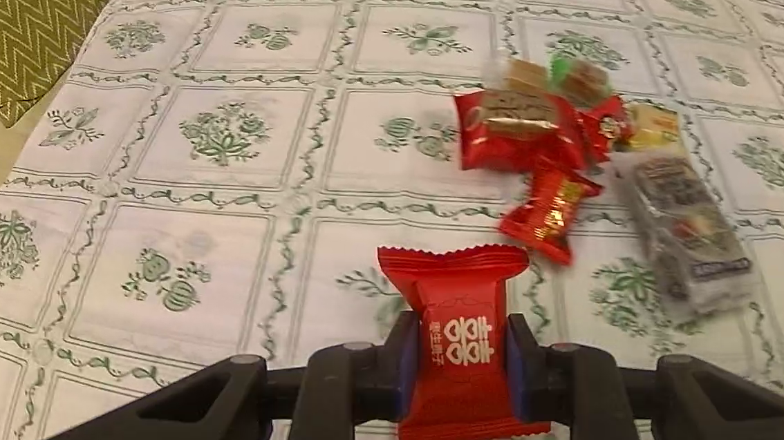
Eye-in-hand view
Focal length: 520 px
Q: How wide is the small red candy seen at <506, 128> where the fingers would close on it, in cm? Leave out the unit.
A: 3.7
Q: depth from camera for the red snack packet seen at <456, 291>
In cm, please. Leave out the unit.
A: 14.8
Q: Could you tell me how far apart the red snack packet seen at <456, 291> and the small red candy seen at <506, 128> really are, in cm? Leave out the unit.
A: 9.6
